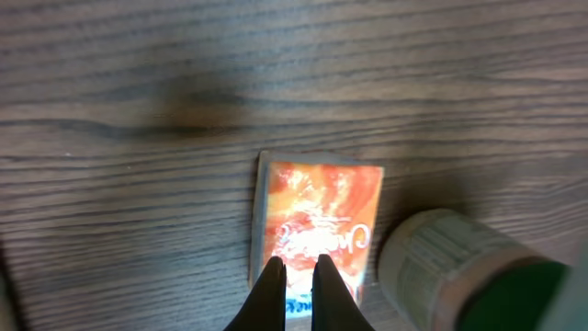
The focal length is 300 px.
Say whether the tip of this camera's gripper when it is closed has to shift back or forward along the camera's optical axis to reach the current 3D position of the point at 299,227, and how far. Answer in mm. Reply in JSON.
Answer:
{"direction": "forward", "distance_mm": 31}

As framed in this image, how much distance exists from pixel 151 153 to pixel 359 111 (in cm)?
10.0

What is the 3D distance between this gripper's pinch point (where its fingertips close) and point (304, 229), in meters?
0.033

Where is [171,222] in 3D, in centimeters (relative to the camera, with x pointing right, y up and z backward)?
(-5.8, -2.6, -14.0)

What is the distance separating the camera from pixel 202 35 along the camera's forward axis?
0.125 meters

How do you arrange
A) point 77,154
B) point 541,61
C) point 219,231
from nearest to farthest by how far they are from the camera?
point 77,154 → point 219,231 → point 541,61

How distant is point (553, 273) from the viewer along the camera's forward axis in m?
0.106

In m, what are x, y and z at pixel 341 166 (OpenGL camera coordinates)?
(0.019, 0.000, -0.126)

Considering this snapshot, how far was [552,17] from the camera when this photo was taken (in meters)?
0.164

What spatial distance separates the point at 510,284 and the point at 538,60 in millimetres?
135

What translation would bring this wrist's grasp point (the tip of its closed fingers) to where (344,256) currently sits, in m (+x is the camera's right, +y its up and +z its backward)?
(0.023, -0.007, -0.039)

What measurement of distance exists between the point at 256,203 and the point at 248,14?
0.272ft

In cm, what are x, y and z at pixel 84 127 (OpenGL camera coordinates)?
(-8.7, 1.6, -12.2)

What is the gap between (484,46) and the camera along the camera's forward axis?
0.158m

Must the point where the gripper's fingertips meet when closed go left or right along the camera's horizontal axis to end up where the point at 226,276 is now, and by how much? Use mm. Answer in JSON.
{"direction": "left", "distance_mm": 34}

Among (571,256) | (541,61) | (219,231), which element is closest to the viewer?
(219,231)

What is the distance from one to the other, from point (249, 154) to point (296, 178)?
0.032 metres

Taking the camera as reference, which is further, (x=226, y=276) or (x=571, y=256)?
(x=571, y=256)

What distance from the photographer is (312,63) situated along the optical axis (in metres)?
0.138

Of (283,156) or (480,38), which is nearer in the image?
(283,156)

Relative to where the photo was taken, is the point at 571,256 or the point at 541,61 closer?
the point at 541,61

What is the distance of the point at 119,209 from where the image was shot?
13.3cm

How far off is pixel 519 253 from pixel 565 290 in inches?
1.57

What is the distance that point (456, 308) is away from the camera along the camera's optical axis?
11.8 centimetres

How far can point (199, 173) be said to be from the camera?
0.137m

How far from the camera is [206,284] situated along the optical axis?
0.151 meters

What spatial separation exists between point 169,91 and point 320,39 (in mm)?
71
